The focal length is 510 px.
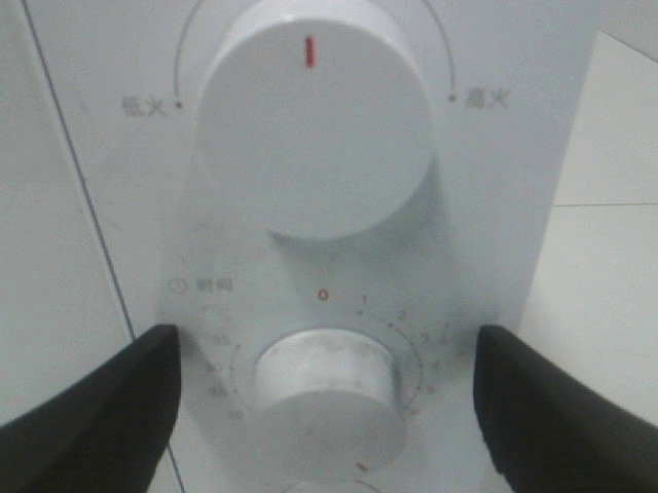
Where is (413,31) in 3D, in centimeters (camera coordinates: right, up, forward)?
(1.4, 3.3, 8.6)

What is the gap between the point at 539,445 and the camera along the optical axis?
92 mm

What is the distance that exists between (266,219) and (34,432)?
45mm

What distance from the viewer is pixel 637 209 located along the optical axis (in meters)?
0.406

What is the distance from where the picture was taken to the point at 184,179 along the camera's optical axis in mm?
101

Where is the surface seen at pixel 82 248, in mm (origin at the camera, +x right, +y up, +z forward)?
(-53, -5, 112)

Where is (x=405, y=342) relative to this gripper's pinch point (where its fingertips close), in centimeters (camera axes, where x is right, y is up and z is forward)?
(1.9, 0.3, 0.6)

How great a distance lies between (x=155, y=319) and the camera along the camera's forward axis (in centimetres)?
12.3

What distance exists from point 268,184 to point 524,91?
0.049 meters

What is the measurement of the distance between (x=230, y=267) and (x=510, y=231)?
0.061 meters

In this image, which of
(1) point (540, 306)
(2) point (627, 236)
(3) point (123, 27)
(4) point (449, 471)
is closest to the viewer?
(3) point (123, 27)

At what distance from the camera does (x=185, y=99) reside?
0.092 metres

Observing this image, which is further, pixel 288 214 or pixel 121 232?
pixel 121 232

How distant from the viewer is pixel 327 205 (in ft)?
0.280

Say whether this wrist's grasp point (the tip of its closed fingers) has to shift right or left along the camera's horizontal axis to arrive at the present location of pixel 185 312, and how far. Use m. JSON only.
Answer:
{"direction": "left", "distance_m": 0.034}

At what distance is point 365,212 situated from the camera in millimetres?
86

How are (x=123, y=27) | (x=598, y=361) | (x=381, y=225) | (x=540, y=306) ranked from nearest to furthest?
(x=123, y=27) < (x=381, y=225) < (x=598, y=361) < (x=540, y=306)

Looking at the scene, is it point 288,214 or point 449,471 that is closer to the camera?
point 288,214

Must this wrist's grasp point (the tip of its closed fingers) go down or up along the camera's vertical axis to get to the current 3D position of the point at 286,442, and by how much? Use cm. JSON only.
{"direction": "down", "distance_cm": 1.9}

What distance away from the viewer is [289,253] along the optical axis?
0.364 ft

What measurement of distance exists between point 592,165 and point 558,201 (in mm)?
80

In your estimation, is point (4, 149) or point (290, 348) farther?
point (290, 348)

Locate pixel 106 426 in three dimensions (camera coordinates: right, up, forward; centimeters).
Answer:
(-3.5, -3.1, 8.1)

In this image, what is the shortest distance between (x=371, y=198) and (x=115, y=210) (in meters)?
0.055

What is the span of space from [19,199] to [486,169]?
0.308 feet

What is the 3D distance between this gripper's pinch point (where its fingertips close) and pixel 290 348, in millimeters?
10

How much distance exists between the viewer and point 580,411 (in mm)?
82
